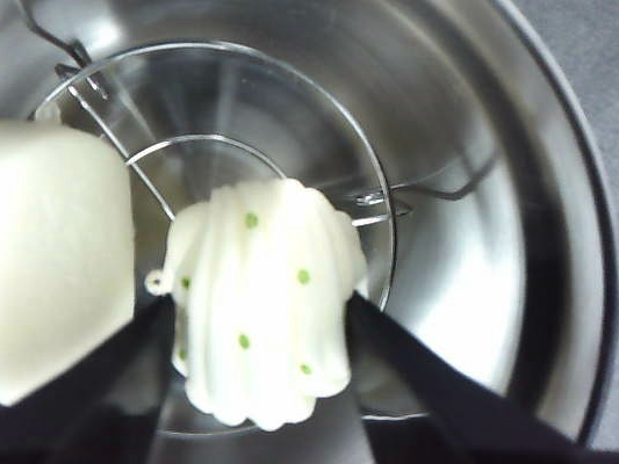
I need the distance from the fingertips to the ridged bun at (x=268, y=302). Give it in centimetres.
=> The ridged bun at (x=268, y=302) is 1.5 cm away.
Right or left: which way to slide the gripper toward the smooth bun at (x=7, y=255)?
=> I'm going with left.
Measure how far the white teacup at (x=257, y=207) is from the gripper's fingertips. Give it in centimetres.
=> I'd need a view that shows the white teacup, and this one doesn't.
